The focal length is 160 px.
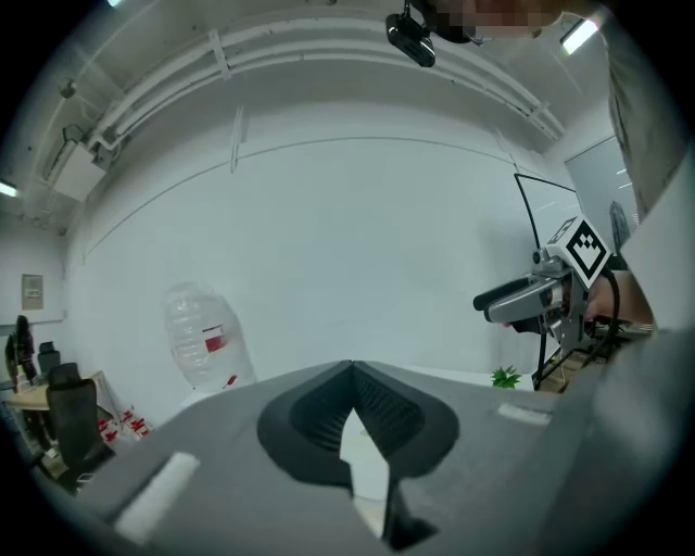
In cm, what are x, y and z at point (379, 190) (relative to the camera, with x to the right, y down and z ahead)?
(16.8, -49.5, 84.0)

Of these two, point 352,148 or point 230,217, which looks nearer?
point 230,217

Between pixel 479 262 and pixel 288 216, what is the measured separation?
1160 millimetres

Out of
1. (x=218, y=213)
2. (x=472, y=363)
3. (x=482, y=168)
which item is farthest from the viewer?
(x=482, y=168)

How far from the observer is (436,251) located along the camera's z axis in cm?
84.9

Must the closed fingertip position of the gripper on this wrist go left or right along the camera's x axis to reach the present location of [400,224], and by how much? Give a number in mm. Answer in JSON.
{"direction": "right", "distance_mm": 266}

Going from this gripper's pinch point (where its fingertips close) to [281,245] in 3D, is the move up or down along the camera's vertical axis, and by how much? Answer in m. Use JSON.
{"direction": "up", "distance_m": 0.220}

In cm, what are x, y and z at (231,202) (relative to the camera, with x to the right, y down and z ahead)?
(-66.5, -43.6, 76.3)

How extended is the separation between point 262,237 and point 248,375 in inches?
28.49

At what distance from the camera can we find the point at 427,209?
86.1 cm

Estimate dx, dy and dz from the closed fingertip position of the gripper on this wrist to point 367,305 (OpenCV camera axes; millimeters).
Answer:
(82, 78, 689)

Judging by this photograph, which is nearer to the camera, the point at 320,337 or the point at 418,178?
the point at 320,337

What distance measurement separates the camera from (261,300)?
2.472ft

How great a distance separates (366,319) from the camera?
79.4 centimetres

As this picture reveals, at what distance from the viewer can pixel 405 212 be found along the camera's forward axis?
0.846 meters

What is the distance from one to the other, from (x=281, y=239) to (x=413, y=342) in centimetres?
86.7

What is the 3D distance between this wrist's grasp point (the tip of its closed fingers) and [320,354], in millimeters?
743

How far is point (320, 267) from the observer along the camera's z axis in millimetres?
789

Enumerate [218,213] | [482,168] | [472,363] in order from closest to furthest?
[218,213] → [472,363] → [482,168]

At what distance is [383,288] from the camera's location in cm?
81.1

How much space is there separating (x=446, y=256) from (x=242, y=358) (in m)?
1.239

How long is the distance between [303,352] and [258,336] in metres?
0.241

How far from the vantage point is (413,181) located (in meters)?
0.865

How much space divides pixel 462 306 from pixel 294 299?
0.930m

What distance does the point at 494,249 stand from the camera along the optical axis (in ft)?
2.940

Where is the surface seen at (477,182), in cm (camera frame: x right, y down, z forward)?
(94.1, -71.0, 92.2)
